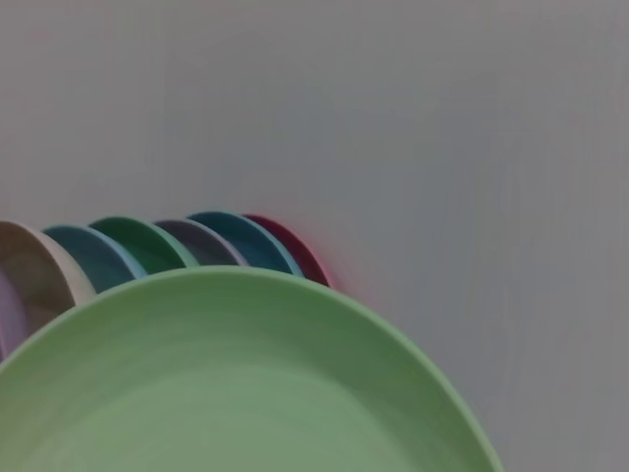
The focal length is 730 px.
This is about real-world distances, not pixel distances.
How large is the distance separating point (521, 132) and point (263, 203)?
0.195m

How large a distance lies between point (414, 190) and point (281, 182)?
0.106 metres

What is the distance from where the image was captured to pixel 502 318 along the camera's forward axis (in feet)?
1.410

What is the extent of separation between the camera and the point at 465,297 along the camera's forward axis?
44.2 centimetres

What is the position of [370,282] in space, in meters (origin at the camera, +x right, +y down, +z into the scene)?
(0.037, 0.031, 0.481)

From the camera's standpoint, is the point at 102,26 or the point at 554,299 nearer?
the point at 554,299

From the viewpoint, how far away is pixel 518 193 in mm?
425

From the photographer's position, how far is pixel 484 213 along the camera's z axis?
1.427 ft

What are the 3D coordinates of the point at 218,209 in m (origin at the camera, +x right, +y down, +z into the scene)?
(-0.073, -0.020, 0.559)

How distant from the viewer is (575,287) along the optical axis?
40.8 centimetres

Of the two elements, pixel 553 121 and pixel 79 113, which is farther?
pixel 79 113

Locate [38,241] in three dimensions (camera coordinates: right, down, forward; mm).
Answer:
(-141, 3, 383)

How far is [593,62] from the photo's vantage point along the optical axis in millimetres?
402

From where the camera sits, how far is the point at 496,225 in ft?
1.416

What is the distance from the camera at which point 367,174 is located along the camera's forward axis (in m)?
0.481

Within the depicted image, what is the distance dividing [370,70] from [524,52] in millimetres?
101

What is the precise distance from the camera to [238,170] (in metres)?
0.542

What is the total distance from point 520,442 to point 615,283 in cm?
10.7

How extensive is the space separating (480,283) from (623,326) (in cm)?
8.3

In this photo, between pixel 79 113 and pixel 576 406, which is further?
pixel 79 113

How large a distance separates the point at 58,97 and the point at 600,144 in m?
0.430
